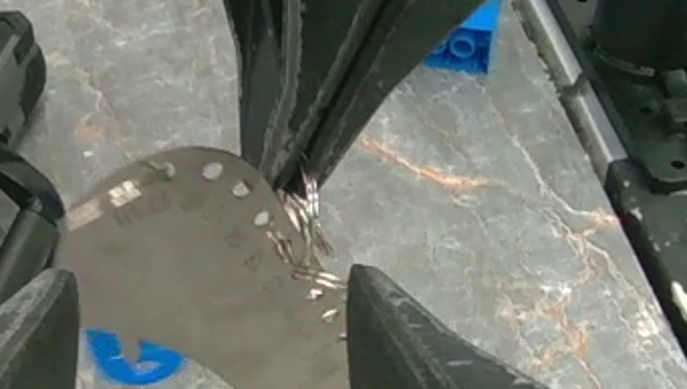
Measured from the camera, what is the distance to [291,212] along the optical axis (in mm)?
172

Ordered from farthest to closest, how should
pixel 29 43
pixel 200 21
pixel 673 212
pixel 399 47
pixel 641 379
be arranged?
1. pixel 200 21
2. pixel 29 43
3. pixel 673 212
4. pixel 641 379
5. pixel 399 47

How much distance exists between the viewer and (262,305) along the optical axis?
185 mm

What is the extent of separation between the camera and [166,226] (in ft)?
0.533

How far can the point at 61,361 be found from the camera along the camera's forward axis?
12.1cm

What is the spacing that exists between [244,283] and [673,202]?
0.321 m

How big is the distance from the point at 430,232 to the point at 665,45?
0.162 meters

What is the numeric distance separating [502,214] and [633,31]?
124 mm

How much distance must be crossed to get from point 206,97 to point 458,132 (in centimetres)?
14.6

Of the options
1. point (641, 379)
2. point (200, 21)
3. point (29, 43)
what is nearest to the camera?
point (641, 379)

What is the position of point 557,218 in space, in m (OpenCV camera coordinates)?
(0.102, 0.012, 0.444)

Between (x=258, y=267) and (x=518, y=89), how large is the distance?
356mm

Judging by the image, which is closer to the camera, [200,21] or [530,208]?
[530,208]

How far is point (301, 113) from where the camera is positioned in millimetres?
152

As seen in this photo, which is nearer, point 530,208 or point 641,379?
point 641,379

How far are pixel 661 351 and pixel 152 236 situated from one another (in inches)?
11.47

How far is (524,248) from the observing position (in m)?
0.431

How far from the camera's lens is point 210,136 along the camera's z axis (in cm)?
48.8

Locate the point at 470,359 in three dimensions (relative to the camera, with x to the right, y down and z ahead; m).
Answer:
(0.015, 0.020, 0.107)

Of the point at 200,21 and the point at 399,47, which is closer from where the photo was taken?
the point at 399,47

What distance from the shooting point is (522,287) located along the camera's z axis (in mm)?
416

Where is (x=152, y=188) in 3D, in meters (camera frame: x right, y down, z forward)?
(-0.035, -0.001, 0.155)

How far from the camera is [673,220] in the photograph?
1.439 feet
